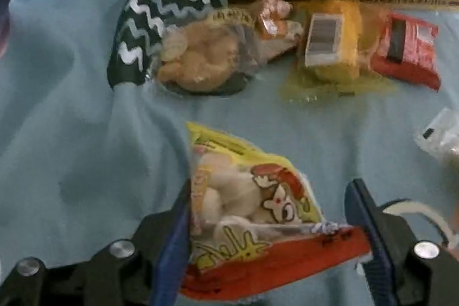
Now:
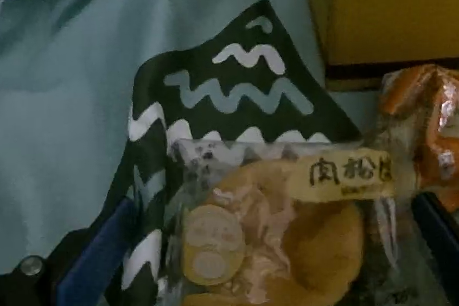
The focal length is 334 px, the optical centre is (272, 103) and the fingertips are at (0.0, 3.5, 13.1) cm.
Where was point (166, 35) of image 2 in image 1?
out of view
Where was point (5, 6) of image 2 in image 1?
out of view
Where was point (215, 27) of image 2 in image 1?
out of view
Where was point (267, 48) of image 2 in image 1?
out of view
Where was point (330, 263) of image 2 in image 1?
[223, 53]
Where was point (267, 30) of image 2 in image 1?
out of view
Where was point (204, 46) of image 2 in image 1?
out of view
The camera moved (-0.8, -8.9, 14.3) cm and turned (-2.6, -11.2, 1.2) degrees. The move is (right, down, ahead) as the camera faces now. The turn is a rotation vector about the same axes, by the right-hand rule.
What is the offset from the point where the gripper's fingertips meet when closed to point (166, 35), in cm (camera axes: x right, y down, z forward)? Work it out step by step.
Match in image 1: out of view, so can't triangulate
Depth ≈ 14.6 cm
Right of the camera ≈ -4.9 cm
Down from the camera ≈ -3.1 cm
From the fingertips = (right, down, depth) − fingertips = (-4.9, -3.1, 14.6) − (0.0, 3.5, 13.1) = (-4.9, -6.6, 1.5) cm
Between the fingers? no
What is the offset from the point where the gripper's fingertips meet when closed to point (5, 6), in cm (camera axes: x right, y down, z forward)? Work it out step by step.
Match in image 1: out of view, so can't triangulate
Depth ≈ 14.8 cm
Right of the camera ≈ -16.2 cm
Down from the camera ≈ -5.9 cm
From the fingertips = (right, down, depth) − fingertips = (-16.2, -5.9, 14.8) − (0.0, 3.5, 13.1) = (-16.2, -9.4, 1.7) cm
Between the fingers? no
